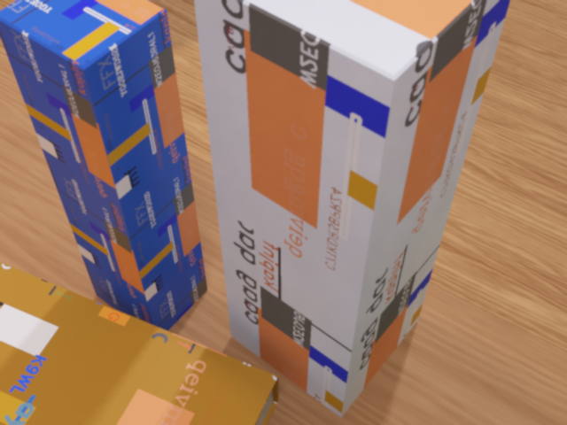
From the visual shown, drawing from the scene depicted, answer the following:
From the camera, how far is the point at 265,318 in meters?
0.340

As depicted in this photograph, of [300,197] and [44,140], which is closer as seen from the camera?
[300,197]

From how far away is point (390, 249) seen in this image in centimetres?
27.0

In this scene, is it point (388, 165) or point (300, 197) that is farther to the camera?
point (300, 197)

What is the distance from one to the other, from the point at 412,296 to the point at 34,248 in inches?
8.40

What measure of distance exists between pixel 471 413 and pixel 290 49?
227mm

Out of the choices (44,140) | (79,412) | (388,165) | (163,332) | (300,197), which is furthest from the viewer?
(163,332)

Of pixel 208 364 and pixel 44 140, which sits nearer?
pixel 44 140

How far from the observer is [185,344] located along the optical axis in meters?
0.352

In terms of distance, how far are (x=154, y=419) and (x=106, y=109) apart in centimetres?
14.6

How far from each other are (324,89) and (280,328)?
0.154 m

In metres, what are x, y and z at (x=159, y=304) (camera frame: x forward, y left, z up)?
(0.363, 0.060, -0.045)

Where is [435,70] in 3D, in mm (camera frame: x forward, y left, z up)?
(210, -43, 40)

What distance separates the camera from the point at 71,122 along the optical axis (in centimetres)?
27.2

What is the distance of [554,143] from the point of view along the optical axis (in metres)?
1.590

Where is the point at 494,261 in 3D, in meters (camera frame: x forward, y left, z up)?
(1.404, -0.397, -0.092)

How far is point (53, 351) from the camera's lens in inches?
13.76

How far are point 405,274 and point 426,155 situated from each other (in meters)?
0.079

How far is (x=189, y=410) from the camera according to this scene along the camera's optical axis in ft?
1.089

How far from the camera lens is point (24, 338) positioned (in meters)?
0.354

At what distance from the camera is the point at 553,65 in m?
1.743

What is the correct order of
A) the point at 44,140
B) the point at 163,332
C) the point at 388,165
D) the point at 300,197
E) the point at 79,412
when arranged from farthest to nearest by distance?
the point at 163,332 > the point at 79,412 > the point at 44,140 > the point at 300,197 > the point at 388,165

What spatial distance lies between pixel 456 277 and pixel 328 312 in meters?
1.131
